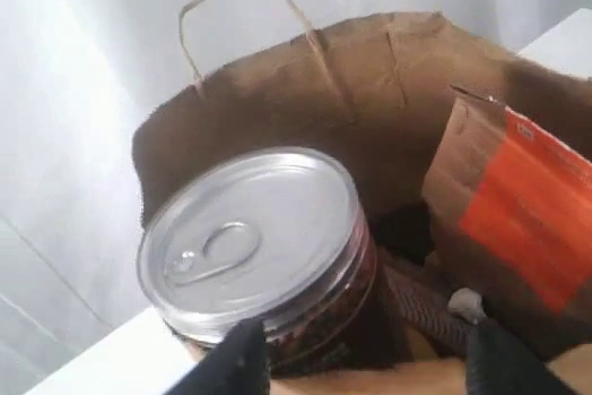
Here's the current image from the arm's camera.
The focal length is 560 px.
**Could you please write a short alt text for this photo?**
A can with a pull-tab lid and other items in a brown paper bag, seen from a gripper's camera.

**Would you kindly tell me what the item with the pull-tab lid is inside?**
A brown paper bag

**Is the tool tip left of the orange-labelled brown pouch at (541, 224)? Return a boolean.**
true

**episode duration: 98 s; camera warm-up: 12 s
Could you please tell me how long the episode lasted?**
98 s

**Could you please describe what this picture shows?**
A brown paper bag with string-like handles holds a metal-lidded can, a brown package with an orange patch and some other partly hidden items, with dark gripper fingers at the bottom edge.

